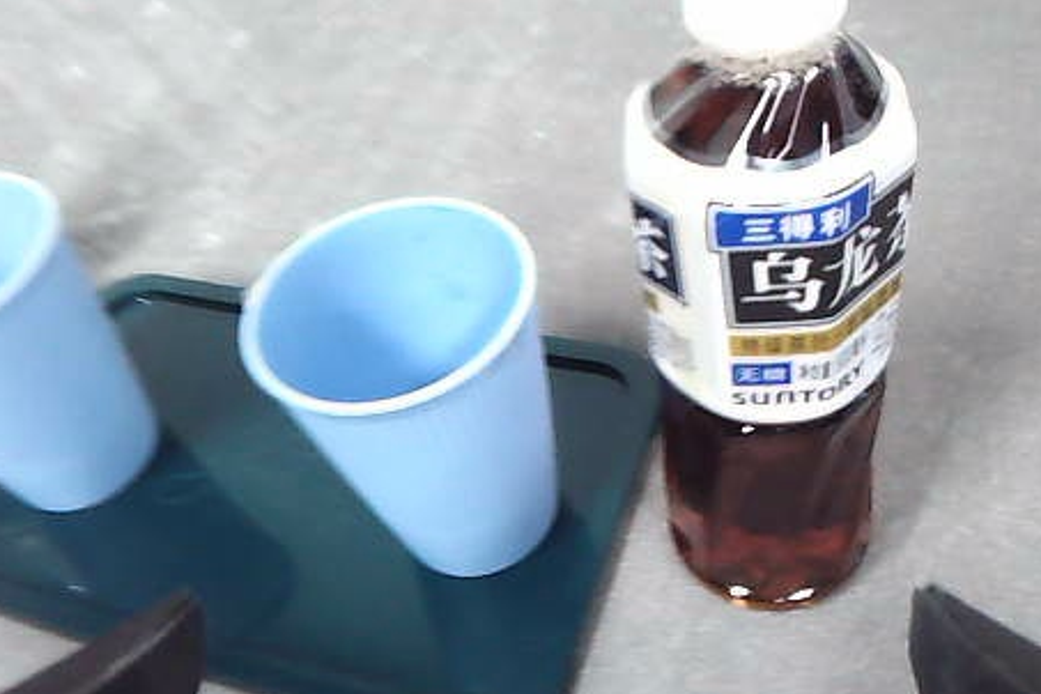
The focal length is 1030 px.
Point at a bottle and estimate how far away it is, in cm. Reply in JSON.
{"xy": [770, 150], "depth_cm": 19.9}
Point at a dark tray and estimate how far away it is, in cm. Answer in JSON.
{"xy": [325, 619], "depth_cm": 34.4}
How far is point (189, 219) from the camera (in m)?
0.50
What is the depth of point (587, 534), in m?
0.35
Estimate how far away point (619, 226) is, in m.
0.45
